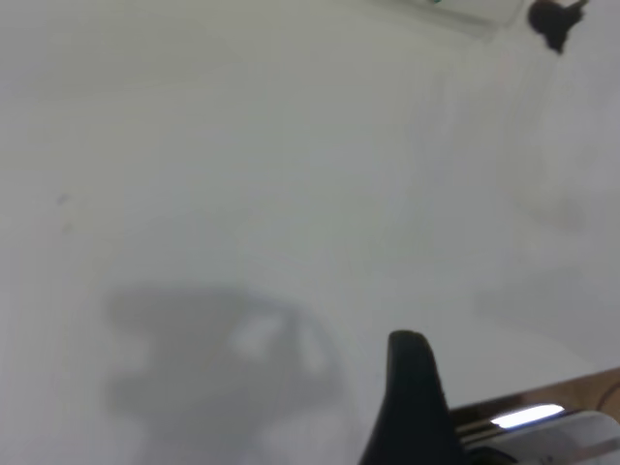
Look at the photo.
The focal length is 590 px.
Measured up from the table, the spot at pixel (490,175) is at 0.0 cm.
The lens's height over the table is 44.8 cm.
